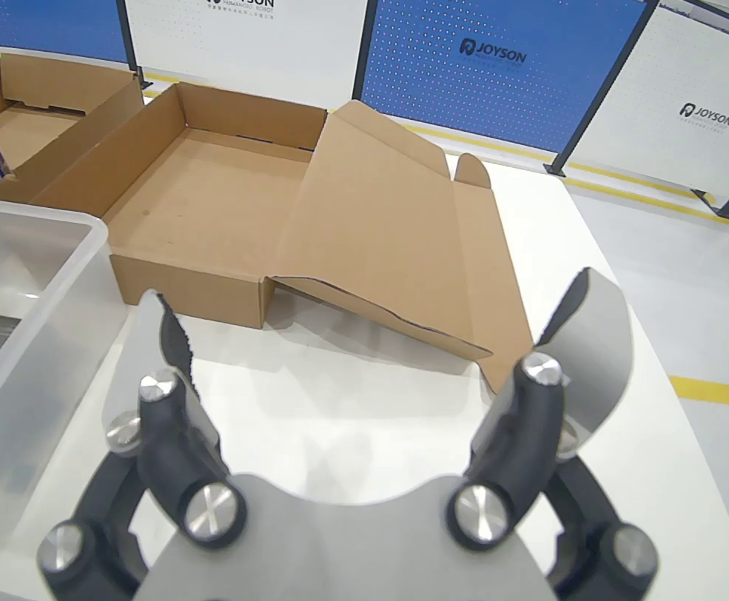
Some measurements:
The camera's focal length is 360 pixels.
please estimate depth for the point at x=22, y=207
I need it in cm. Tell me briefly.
The depth is 22.6 centimeters.
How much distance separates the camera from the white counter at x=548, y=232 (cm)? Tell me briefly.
The depth is 49.4 centimeters.
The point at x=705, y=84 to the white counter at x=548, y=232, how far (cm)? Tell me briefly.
They're about 257.8 centimeters apart.
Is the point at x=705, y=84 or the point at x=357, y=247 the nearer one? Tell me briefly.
Should be the point at x=357, y=247.
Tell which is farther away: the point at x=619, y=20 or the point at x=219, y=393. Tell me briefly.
The point at x=619, y=20 is further away.
